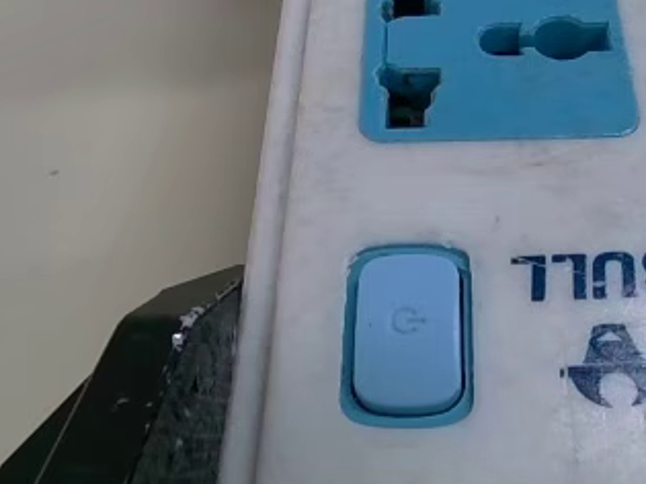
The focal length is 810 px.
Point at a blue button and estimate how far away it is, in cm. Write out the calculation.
Location: (409, 335)
Endpoints: (353, 334), (462, 334)
Size in the image = 462 - 353 = 109 px
Actual size ≈ 1.1 cm
Depth = focal length · actual size / size in the image = 810 · 1.1 / 109 = 8.2 cm
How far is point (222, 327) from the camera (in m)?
0.079
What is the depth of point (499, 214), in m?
0.086
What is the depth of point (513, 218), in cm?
8.6
